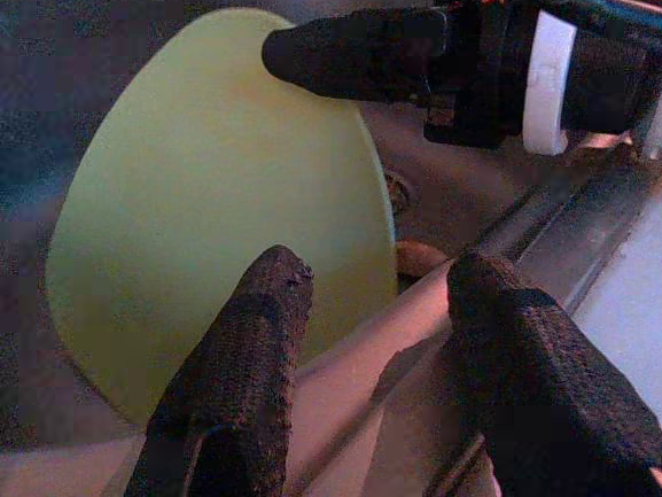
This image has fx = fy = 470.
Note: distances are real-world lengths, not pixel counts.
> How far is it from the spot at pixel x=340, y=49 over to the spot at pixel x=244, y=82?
about 5.1 centimetres
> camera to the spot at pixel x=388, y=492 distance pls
about 8.4 centimetres
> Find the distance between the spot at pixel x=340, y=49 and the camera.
about 15.5 centimetres
